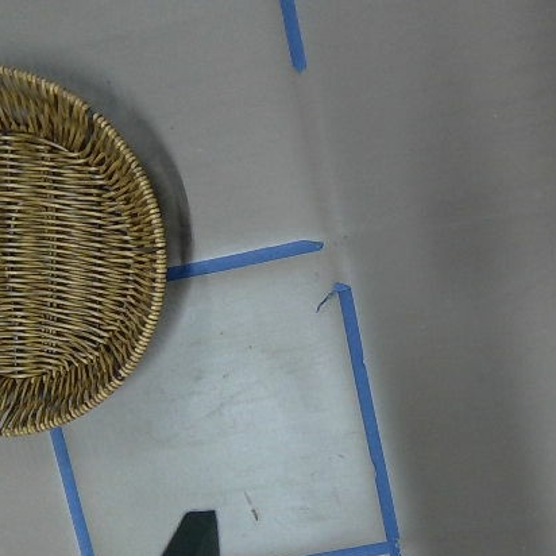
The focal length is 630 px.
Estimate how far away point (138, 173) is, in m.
0.410
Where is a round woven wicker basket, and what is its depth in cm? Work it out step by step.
Pixel: (24, 181)
Opposite edges: (37, 78), (37, 431)
Apparent span = 431 - 78 = 353 px
Real span ≈ 23.8 cm
Depth = focal length × real span / apparent span = 630 × 23.8 / 353 = 42.5 cm
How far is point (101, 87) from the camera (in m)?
0.440
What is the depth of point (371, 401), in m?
0.469
